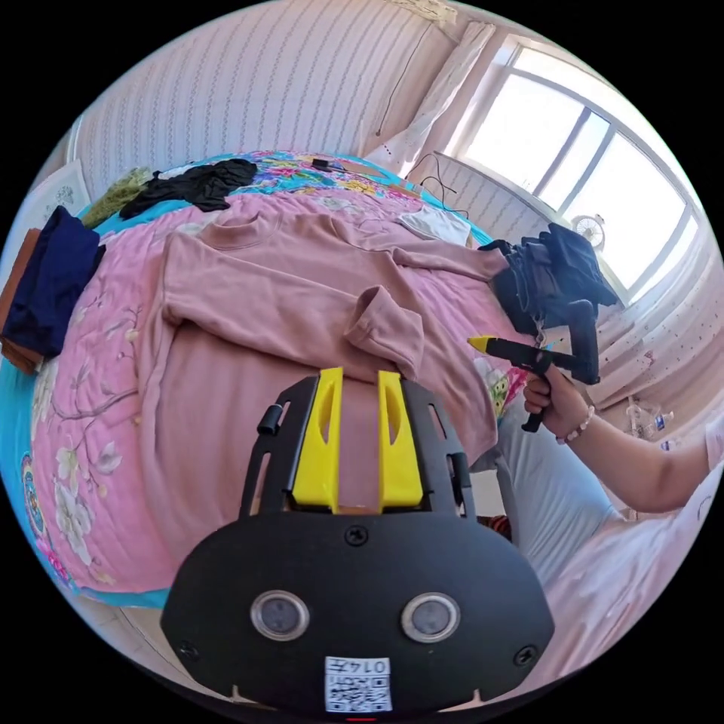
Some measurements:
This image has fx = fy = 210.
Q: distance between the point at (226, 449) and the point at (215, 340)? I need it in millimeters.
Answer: around 150 mm
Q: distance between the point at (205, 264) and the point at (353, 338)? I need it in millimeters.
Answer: around 333 mm
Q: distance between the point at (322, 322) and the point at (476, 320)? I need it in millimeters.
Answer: around 383 mm
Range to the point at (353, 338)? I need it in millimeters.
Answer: around 289 mm
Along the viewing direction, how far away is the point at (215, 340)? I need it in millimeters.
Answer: around 252 mm
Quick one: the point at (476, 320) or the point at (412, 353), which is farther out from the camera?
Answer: the point at (476, 320)
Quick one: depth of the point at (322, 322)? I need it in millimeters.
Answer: around 319 mm
